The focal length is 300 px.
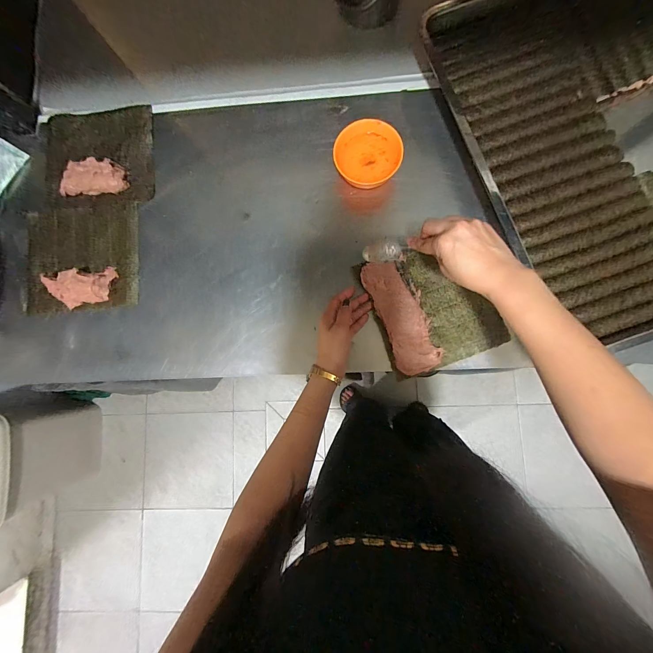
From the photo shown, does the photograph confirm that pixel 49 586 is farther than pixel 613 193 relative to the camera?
Yes

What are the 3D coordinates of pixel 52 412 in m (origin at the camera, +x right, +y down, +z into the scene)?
(-1.053, 0.332, 1.137)

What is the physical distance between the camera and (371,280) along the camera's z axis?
1.545 feet

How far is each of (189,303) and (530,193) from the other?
57.2cm

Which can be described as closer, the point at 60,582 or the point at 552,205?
the point at 552,205

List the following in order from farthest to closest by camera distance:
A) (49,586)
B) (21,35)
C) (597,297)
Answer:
1. (49,586)
2. (21,35)
3. (597,297)

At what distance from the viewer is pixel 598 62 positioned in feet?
1.545

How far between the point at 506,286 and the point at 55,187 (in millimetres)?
735

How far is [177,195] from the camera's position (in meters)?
0.516

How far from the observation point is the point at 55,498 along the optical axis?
118.6cm

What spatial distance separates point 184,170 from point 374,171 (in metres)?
0.330

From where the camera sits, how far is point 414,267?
0.479 m

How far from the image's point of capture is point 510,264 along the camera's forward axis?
0.308m

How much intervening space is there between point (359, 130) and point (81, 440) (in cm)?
158.4

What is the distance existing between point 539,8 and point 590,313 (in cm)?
50.1

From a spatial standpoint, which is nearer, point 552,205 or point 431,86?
point 552,205

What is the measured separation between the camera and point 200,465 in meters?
1.294

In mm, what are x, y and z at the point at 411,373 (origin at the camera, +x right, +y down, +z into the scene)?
(130, 72, 448)

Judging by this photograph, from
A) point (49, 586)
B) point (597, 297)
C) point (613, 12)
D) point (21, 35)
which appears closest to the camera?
point (597, 297)

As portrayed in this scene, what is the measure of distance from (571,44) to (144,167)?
0.740 metres

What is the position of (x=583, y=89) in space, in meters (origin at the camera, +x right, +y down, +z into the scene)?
(0.410, -0.377, 0.471)

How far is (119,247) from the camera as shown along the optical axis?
511mm

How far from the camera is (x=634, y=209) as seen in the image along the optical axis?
1.440 ft
